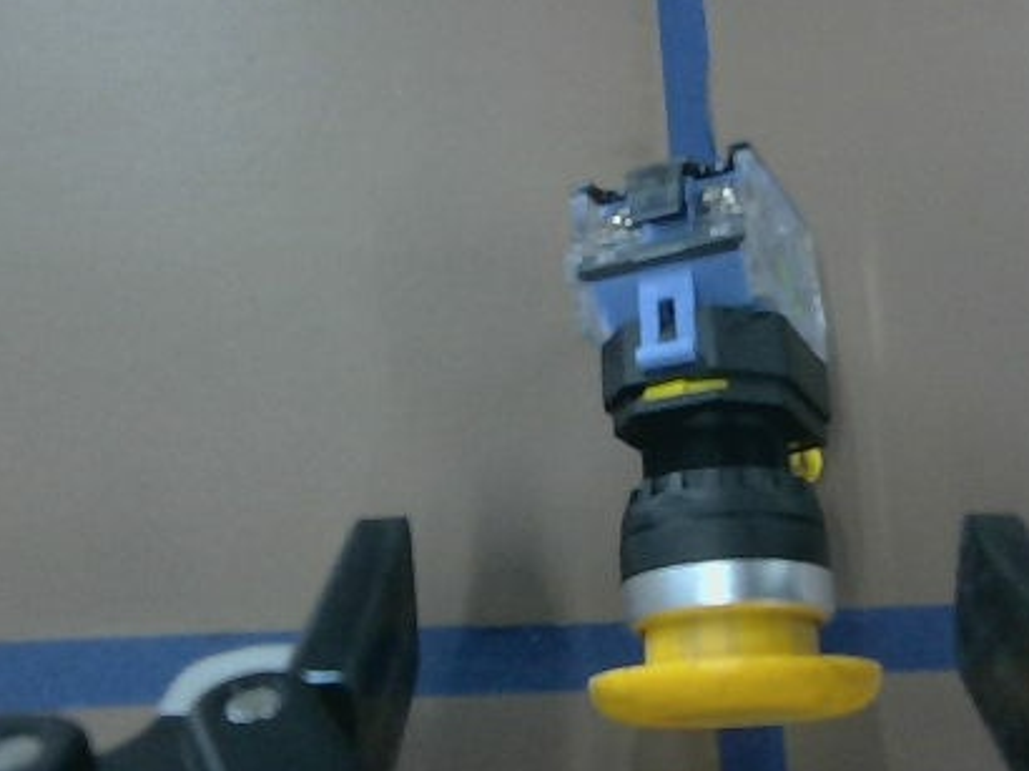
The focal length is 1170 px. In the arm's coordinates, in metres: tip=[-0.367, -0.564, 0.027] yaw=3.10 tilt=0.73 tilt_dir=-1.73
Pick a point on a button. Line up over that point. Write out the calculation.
Button: at (709, 418)
Where the gripper would land: (687, 572)
Offset right in the picture ≈ 0.002 m
Offset up in the picture ≈ 0.020 m
Picture right, in the arm's axes = (cos(yaw), sin(yaw)) = (cos(3.10), sin(3.10)) = (-0.999, 0.042)
Picture up, in the arm's axes = (-sin(yaw), cos(yaw)) = (-0.042, -0.999)
Move = offset right * picture right + offset up * picture up = 0.002 * (-0.999, 0.042) + 0.020 * (-0.042, -0.999) = (-0.003, -0.020) m
New position = tip + move = (-0.367, -0.564) + (-0.003, -0.020) = (-0.370, -0.584) m
Length of the move = sqrt((-0.003)^2 + (-0.020)^2) = 0.02022 m
Lined up before moving (within 0.02 m)? 0.02022 >= 0.02, so no
